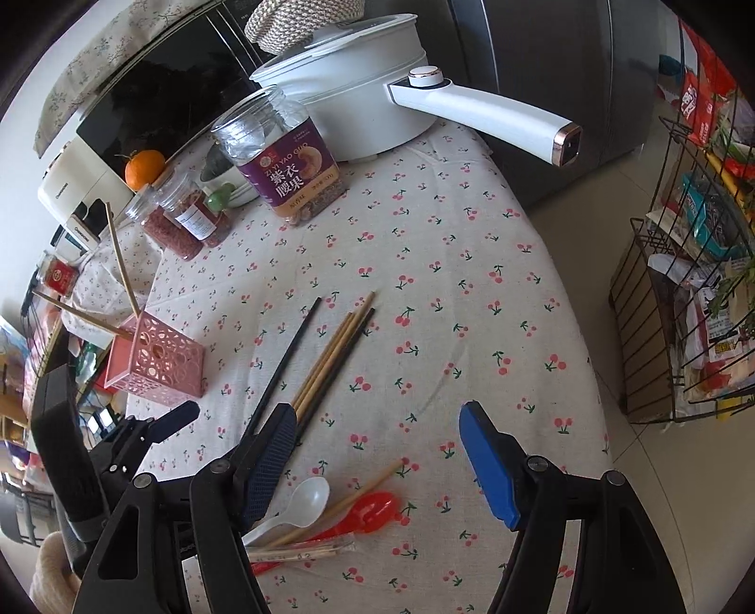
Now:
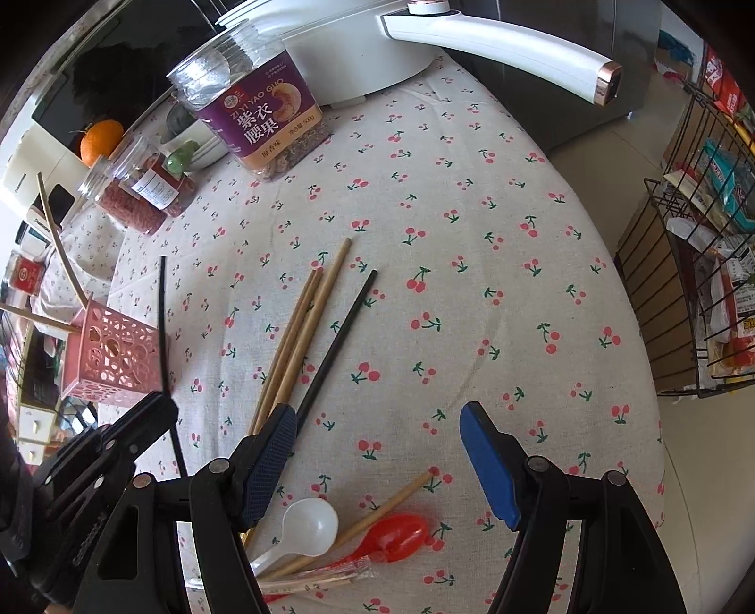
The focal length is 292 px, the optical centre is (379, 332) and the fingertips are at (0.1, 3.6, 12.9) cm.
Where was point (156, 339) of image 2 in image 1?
[194, 350]
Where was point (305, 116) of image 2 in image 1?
[325, 174]
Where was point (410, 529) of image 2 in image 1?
[382, 504]
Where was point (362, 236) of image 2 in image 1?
[366, 280]
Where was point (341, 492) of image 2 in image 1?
[334, 474]
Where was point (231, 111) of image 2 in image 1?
[265, 170]
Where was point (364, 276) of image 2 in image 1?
[364, 312]
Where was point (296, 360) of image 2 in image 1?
[308, 372]
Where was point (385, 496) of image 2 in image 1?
[367, 478]
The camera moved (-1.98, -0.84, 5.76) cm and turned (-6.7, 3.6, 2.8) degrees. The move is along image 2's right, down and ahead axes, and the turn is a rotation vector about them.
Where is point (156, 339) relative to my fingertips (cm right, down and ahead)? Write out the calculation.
Match in image 1: (194, 350)
Lens distortion: too large to triangulate
Depth by eye ≈ 21.7 cm
Right of the camera ≈ -21.2 cm
Down from the camera ≈ 0.7 cm
From the fingertips = (right, down, depth) - fingertips = (-21.2, 0.7, 21.7) - (0.1, 3.6, 12.9) = (-21.3, -2.9, 8.8) cm
Between the fingers? no
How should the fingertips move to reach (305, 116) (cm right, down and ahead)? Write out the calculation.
Match in image 1: (325, 174)
Lens distortion: too large to triangulate
Depth by eye ≈ 21.2 cm
Right of the camera ≈ -7.0 cm
Down from the camera ≈ -20.3 cm
From the fingertips = (right, down, depth) - fingertips = (-7.0, -20.3, 21.2) - (0.1, 3.6, 12.9) = (-7.1, -23.9, 8.3) cm
Between the fingers? no
